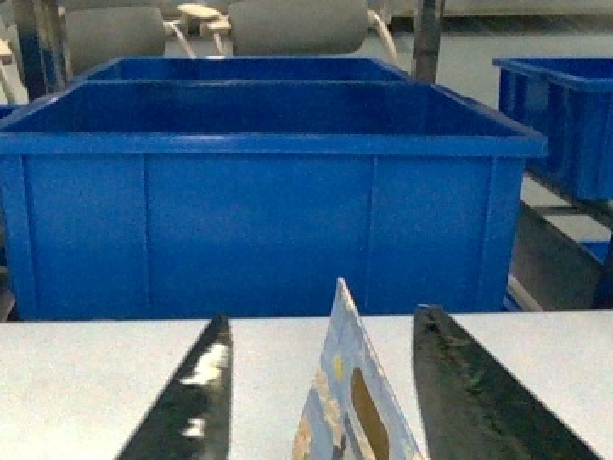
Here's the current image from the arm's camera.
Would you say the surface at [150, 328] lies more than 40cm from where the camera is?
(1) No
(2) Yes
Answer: 2
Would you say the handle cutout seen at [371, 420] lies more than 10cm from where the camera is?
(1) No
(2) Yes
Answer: 2
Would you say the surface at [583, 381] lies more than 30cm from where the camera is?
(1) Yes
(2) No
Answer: 1
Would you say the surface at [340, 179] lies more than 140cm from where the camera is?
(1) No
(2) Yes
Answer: 1
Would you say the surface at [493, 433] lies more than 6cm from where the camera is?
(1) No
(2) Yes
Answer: 2
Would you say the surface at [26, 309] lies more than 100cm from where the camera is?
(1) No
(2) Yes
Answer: 1
